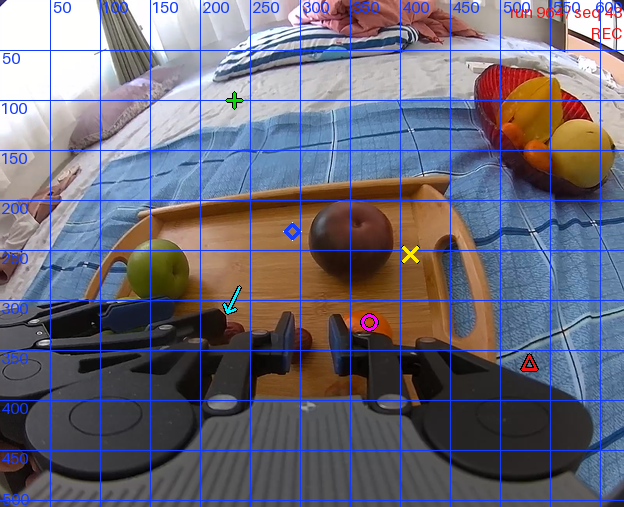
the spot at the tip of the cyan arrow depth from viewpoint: 23 centimetres
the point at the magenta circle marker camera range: 17 centimetres
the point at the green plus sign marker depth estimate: 64 centimetres
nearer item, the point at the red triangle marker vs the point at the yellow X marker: the point at the red triangle marker
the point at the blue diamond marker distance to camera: 27 centimetres
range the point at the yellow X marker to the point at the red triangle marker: 13 centimetres
